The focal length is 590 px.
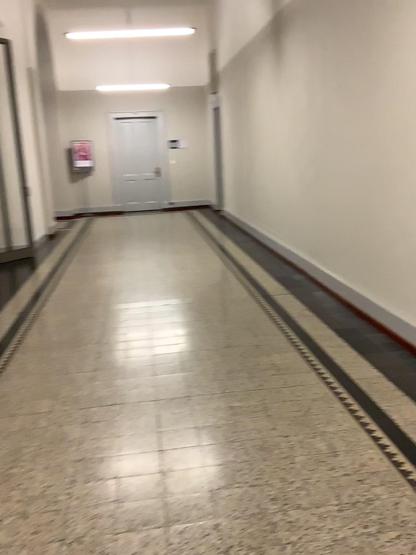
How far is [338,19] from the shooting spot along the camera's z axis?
4.81 m

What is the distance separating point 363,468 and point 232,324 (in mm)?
2273

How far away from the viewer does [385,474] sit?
101 inches

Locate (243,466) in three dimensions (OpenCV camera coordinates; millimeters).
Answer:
(164, 860, 2705)

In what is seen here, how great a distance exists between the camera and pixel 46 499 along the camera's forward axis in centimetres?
253

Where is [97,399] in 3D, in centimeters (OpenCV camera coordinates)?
(-66, 72, 351)

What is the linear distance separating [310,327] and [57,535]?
276 centimetres

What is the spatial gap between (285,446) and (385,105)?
244 centimetres

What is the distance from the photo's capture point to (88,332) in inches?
188

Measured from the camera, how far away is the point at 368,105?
4.28m

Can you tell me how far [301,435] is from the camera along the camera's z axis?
117 inches

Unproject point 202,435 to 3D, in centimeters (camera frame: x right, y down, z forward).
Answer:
(-3, 80, 301)

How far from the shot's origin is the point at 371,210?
4.37m

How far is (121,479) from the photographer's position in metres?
2.65

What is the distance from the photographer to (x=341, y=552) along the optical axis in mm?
2110
